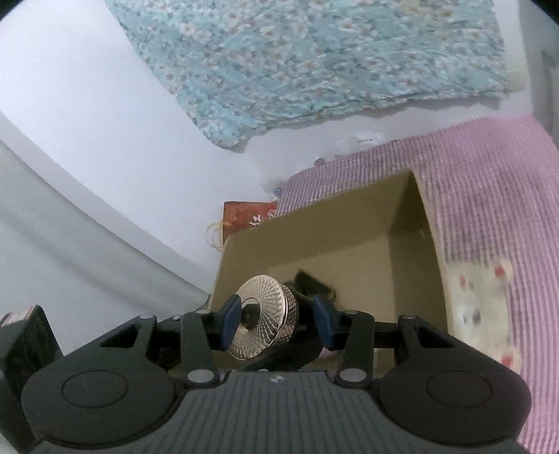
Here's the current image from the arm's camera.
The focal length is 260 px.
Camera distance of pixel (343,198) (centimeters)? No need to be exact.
About 31 centimeters.
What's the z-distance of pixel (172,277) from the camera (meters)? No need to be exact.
It's 1.09 meters away.
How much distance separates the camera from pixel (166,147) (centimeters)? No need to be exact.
84 centimeters.
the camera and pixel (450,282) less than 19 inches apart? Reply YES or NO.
YES.
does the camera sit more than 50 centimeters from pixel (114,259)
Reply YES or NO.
YES.
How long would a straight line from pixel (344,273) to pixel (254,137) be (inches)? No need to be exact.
About 33 inches.
